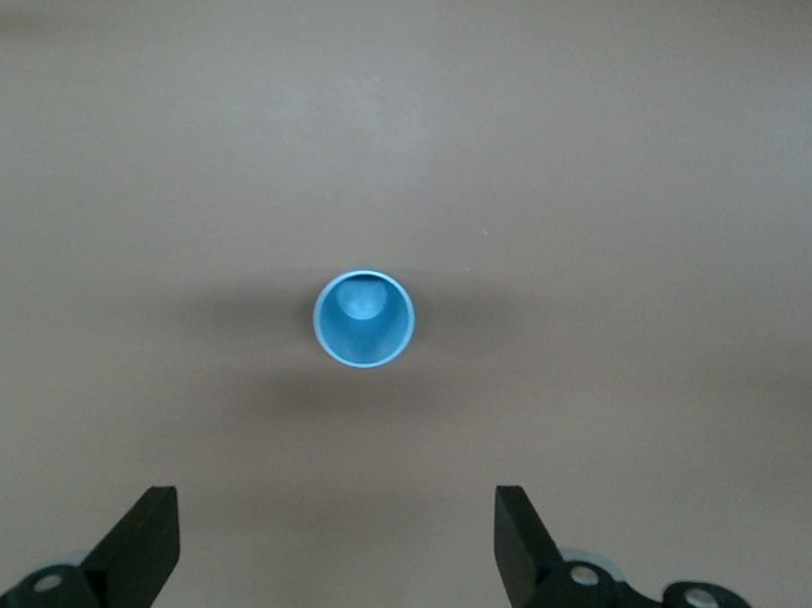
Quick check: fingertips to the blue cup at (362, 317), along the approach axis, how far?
361 millimetres.
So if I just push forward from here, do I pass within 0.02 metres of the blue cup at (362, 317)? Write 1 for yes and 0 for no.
1
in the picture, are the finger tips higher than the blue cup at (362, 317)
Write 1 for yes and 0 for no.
0.
